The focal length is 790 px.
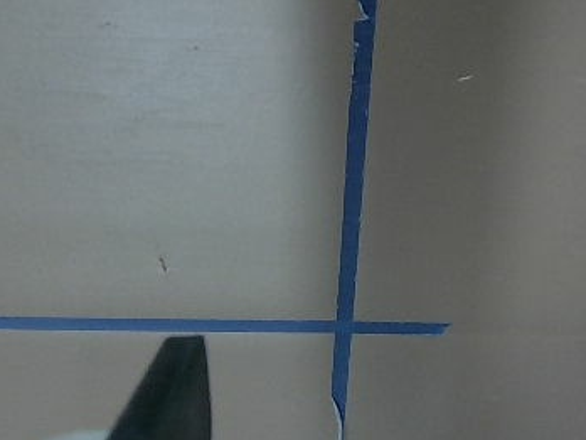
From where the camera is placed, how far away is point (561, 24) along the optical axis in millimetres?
353

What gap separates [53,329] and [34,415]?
7.5cm

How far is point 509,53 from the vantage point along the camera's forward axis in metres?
0.363

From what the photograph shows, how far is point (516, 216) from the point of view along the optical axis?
1.369ft

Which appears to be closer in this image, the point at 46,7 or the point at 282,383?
the point at 46,7

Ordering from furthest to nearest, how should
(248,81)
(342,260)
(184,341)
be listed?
(342,260) → (248,81) → (184,341)

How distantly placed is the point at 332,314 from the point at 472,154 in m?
0.129

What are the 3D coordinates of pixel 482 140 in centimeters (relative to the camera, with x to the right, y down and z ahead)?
(9.6, -4.0, 39.1)

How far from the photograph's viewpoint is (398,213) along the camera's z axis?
418 mm

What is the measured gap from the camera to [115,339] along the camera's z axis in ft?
1.559

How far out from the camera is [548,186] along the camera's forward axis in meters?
0.406

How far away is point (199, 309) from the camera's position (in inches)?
18.13

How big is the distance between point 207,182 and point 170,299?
0.082 metres

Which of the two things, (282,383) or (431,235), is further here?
(282,383)

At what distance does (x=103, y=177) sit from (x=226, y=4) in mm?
114

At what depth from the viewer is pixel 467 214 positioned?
0.418 m

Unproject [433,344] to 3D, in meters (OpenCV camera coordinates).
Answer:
(0.084, 0.075, 0.474)

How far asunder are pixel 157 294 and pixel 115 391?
0.084 metres

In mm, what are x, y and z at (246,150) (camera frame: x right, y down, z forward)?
(-23, -35, 398)

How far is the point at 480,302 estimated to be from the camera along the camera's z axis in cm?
45.4

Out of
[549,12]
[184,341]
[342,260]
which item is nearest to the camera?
[184,341]

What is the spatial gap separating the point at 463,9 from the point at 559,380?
257 millimetres

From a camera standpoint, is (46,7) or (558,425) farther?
(558,425)
